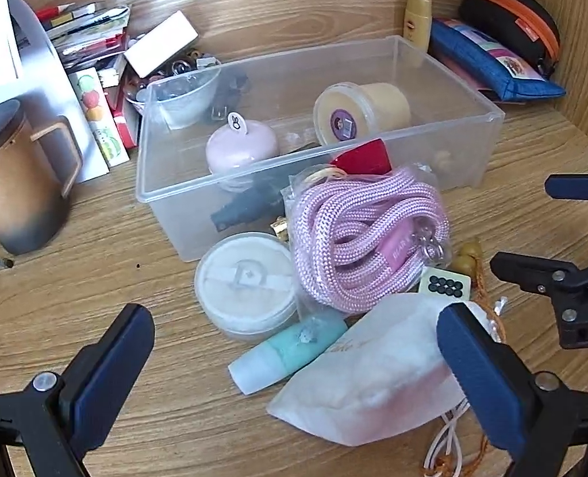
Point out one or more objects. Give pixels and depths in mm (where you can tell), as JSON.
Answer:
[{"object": "clear plastic bin", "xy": [490, 119]}, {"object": "pink round jar", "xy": [242, 143], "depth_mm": 265}, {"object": "white round case", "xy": [246, 282], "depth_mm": 202}, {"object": "teal tube", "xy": [287, 353], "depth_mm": 189}, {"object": "white cloth pouch", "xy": [372, 381]}, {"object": "bagged pink rope", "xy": [362, 232]}]

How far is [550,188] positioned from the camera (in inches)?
8.19

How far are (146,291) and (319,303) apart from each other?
12.6 centimetres

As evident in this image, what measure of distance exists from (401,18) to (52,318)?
1.748 ft

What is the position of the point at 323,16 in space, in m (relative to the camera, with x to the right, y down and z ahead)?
(0.037, -0.278, 0.381)

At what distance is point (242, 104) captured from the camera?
1.087 ft

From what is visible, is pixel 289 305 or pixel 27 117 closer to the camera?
pixel 289 305

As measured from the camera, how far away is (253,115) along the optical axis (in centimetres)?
34.4

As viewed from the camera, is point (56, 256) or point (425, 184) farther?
point (56, 256)

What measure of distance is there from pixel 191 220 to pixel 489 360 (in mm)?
184

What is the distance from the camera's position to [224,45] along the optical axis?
0.374m

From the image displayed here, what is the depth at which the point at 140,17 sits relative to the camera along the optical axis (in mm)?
314

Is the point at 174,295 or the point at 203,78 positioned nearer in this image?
the point at 174,295

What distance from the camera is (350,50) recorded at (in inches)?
12.19

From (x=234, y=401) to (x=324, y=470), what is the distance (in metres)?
0.064

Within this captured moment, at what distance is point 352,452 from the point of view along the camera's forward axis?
16.3 cm

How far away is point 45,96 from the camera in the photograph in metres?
0.235

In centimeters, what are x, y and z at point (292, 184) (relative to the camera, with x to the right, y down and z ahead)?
(-0.1, -3.2, 20.7)
